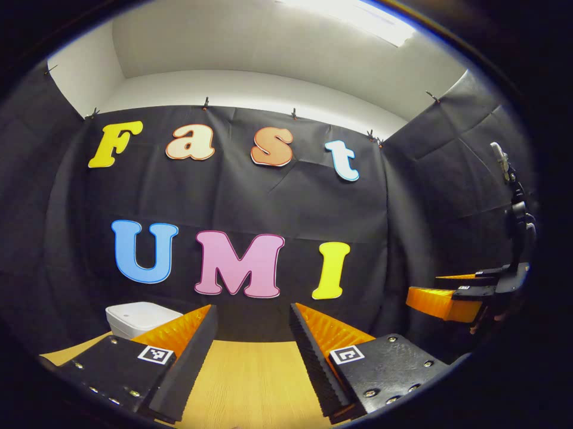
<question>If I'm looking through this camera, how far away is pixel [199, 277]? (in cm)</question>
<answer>66.8cm</answer>
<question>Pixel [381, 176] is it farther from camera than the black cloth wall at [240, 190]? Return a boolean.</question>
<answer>true</answer>
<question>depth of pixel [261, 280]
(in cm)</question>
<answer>72.6cm</answer>
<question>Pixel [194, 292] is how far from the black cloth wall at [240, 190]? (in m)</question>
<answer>0.524m</answer>
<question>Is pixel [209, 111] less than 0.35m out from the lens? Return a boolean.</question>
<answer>false</answer>
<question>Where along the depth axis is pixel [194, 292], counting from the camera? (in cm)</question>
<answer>65.4cm</answer>
